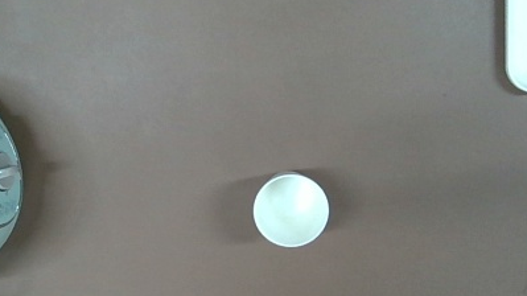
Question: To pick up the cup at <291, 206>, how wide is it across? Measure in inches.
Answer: It measures about 3.0 inches.

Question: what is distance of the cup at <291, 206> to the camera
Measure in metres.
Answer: Roughly 0.549 metres from the viewpoint.

